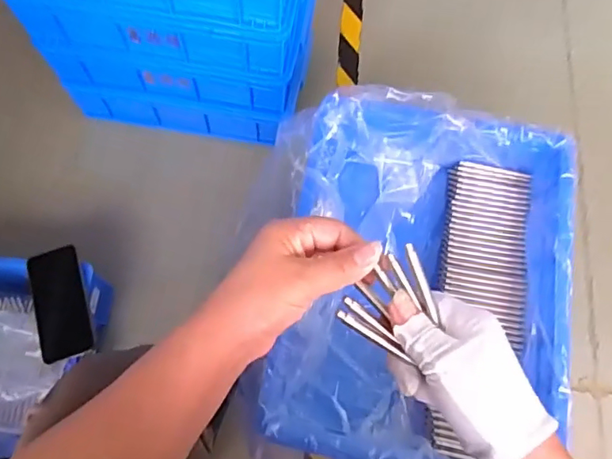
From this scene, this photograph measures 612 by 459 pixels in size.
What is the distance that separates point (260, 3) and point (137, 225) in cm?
50.1

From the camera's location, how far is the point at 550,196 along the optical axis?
638 mm

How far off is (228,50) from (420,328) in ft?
1.814

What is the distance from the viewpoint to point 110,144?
3.053 feet

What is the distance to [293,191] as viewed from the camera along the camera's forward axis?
612 mm

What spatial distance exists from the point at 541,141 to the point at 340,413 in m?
0.397

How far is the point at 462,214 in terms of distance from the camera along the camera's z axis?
69.6 centimetres

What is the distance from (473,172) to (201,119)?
1.564 ft

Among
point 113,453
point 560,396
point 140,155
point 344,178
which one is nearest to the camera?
point 113,453

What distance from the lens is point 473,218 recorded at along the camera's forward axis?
0.694 metres

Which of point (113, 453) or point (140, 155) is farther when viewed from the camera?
point (140, 155)

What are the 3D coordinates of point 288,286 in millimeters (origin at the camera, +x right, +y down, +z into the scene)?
(-11, 35, 333)

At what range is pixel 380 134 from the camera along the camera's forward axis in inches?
26.39

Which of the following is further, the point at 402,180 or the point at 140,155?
the point at 140,155

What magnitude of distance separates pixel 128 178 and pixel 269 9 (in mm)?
450

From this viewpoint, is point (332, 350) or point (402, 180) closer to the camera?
point (332, 350)

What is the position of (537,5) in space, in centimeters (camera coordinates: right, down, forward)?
(44.8, -43.6, 106.4)

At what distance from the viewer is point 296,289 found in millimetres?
336

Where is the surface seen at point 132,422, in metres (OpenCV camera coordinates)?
(-0.107, 0.120, 0.326)

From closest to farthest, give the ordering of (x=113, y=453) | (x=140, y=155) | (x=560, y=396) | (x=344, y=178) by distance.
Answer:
(x=113, y=453) < (x=560, y=396) < (x=344, y=178) < (x=140, y=155)

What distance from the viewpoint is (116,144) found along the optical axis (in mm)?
937

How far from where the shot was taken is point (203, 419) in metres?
0.350

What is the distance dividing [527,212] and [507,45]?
52.8 centimetres
